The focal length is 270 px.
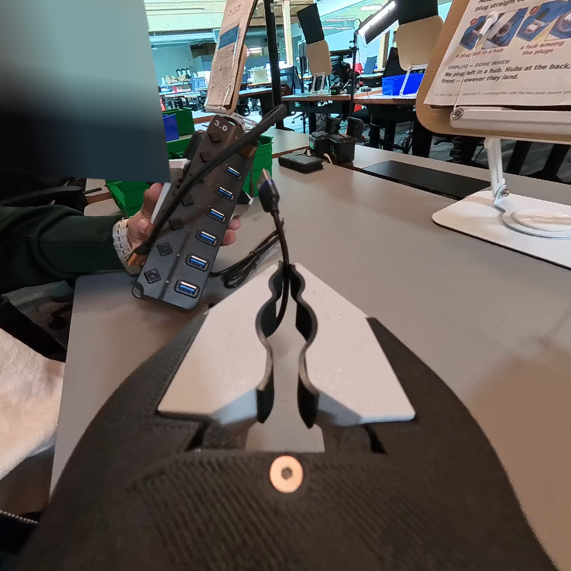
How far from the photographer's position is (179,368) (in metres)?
0.075

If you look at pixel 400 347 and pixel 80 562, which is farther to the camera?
pixel 400 347

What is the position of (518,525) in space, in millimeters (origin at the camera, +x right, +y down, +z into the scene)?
(41, 42, 46)

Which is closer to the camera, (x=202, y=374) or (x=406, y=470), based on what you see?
(x=406, y=470)

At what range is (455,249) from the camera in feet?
1.118

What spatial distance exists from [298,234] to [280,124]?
5.458ft

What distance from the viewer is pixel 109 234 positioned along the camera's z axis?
0.324 m

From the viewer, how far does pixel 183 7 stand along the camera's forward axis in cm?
492.1

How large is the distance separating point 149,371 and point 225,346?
21 mm

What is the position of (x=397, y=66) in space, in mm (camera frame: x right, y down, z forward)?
(1213, -2372, 2920)

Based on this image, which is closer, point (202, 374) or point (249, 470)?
point (249, 470)

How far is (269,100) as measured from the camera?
402.2 cm

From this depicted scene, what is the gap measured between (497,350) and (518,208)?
281mm

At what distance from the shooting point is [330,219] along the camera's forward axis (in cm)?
44.6

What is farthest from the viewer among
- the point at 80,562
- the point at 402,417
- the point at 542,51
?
the point at 542,51

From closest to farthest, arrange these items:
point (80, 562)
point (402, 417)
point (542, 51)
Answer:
point (80, 562) → point (402, 417) → point (542, 51)

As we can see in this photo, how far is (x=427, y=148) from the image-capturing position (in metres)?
2.188

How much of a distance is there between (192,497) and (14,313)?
389 millimetres

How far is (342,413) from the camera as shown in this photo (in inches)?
2.58

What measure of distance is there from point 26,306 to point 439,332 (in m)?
2.108

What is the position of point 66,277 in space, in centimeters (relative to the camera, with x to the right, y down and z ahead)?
(-28.1, -1.1, 34.9)

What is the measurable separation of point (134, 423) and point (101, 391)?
0.712ft

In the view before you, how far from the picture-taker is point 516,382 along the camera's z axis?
197 millimetres
